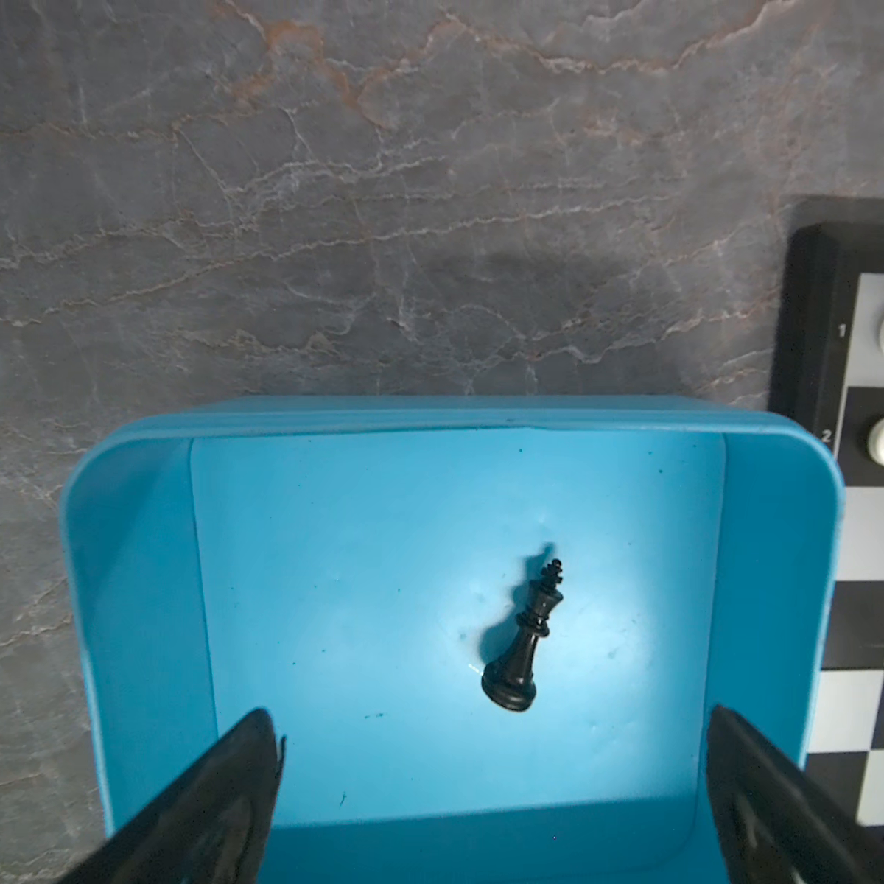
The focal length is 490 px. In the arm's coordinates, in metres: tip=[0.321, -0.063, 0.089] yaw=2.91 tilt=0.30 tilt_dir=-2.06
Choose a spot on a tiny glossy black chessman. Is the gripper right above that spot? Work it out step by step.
Tiny glossy black chessman: at (507, 679)
Where the gripper would land: (471, 562)
Error right in the picture ≈ 0.011 m
Error up in the picture ≈ -0.034 m
Picture right, in the arm's axes = (cos(yaw), sin(yaw)) = (cos(2.91), sin(2.91)) = (-0.973, 0.230)
Picture up, in the arm's axes = (-sin(yaw), cos(yaw)) = (-0.230, -0.973)
Move = error right × picture right + error up × picture up = 0.011 × (-0.973, 0.230) + (-0.034) × (-0.230, -0.973) = (-0.003, 0.036) m
Target = tip + move = (0.321, -0.063) + (-0.003, 0.036) = (0.318, -0.027) m
Length of the move = √((-0.003)² + 0.036²) = 0.036 m
Lined up (within 0.02 m)? 0.036 ≥ 0.02, so no
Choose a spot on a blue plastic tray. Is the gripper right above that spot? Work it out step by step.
Blue plastic tray: at (305, 547)
Where the gripper would land: (471, 562)
Error right in the picture ≈ -0.057 m
Error up in the picture ≈ 0.007 m
Picture right, in the arm's axes = (cos(yaw), sin(yaw)) = (cos(2.91), sin(2.91)) = (-0.973, 0.230)
Picture up, in the arm's axes = (-sin(yaw), cos(yaw)) = (-0.230, -0.973)
Move = error right × picture right + error up × picture up = -0.057 × (-0.973, 0.230) + 0.007 × (-0.230, -0.973) = (0.054, -0.020) m
Target = tip + move = (0.321, -0.063) + (0.054, -0.020) = (0.375, -0.083) m
Length of the move = √(0.054² + (-0.020)²) = 0.058 m
Lined up (within 0.02 m)? 0.058 ≥ 0.02, so no
